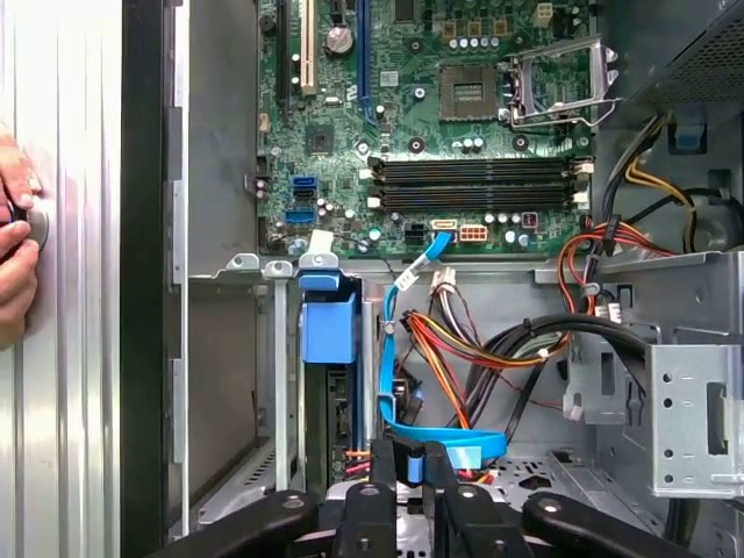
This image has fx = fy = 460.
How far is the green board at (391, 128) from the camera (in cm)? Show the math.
Real span ≈ 24.1 cm
Opposite edges: (260, 128), (587, 128)
Apparent span = 587 - 260 = 327 px
Distance from the camera = focal length × real span / apparent span = 460 × 24.1 / 327 = 33.9 cm
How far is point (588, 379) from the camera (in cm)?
28.5
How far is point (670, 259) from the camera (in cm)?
22.0
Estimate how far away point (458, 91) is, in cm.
33.9
